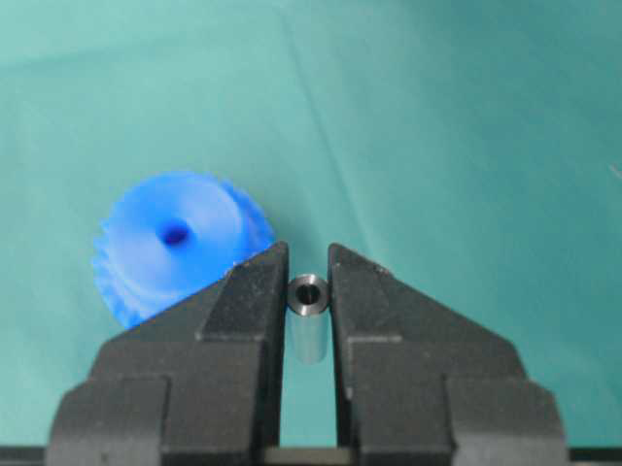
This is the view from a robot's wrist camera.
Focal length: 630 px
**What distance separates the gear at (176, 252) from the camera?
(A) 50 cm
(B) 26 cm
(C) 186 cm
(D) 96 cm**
(B) 26 cm

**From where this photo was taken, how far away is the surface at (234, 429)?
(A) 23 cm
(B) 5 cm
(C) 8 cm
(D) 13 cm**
(C) 8 cm

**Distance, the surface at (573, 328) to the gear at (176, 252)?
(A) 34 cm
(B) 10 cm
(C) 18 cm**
(C) 18 cm

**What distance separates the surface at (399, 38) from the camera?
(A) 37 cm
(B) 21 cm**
(A) 37 cm

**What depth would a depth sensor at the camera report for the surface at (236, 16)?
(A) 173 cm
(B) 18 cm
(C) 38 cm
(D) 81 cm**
(C) 38 cm

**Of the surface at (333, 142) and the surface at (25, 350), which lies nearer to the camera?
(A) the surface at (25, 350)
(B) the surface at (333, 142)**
(A) the surface at (25, 350)

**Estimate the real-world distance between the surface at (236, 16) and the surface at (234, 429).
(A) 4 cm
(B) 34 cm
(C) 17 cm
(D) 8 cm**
(B) 34 cm

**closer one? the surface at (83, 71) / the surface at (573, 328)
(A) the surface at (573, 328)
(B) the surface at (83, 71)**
(A) the surface at (573, 328)

